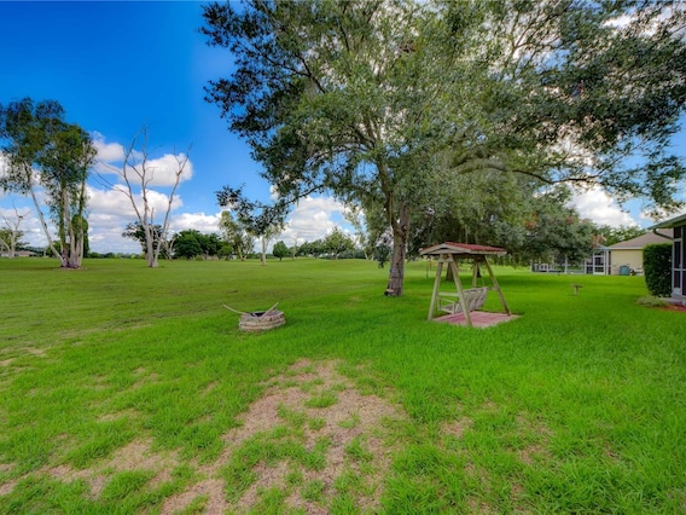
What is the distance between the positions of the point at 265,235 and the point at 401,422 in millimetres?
8064

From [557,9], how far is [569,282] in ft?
53.9

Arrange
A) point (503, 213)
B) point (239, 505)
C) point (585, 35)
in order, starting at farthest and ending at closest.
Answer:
point (503, 213) → point (585, 35) → point (239, 505)

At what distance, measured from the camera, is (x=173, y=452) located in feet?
8.23

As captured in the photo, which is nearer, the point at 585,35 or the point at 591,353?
the point at 591,353

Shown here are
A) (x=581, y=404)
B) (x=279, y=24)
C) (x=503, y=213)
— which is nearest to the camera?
(x=581, y=404)

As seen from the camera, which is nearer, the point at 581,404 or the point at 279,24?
the point at 581,404

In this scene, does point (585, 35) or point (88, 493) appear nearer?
point (88, 493)

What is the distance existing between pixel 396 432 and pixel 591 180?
9841mm

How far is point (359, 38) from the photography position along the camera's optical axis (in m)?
8.38

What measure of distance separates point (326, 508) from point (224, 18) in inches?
410

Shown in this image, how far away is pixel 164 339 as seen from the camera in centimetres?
591

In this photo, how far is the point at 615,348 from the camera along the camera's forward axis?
15.5ft

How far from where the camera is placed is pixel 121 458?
96.2 inches

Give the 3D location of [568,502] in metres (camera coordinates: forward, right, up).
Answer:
(1.86, 1.47, -1.60)

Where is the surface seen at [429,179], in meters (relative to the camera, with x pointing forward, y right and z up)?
(6.98, 2.13, 1.92)

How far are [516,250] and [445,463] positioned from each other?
17.9 m

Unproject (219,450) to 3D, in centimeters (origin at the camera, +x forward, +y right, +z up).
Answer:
(250, -109, -170)

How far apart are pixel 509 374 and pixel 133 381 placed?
16.8 feet

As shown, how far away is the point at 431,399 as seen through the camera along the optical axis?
10.5 feet

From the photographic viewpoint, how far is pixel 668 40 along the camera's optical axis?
19.8 feet

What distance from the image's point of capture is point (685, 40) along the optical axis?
19.8 ft

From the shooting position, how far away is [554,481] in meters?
2.00
